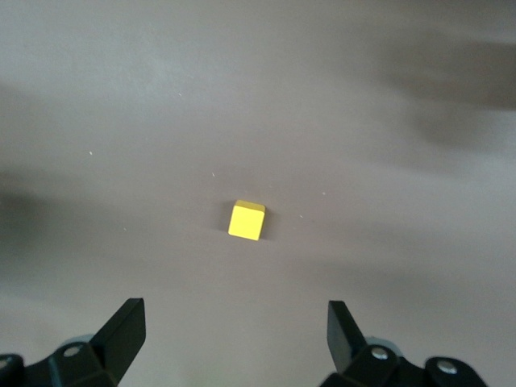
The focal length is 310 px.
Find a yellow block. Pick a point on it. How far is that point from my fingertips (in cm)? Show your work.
Where the fingertips would meet: pixel (239, 308), depth ≈ 16.4 cm
Yellow block: pixel (247, 215), depth ≈ 50.0 cm
Ahead = object depth − fingertip depth = 50.0 − 16.4 = 33.6 cm
Right of the fingertips ≈ -0.9 cm
Down from the fingertips ≈ -2.6 cm
Distance = √(ahead² + right² + down²) = √(33.6² + (-0.9)² + (-2.6)²) = 33.7 cm
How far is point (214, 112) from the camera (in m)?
0.519
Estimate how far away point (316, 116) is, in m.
0.509
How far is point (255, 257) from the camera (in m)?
0.564
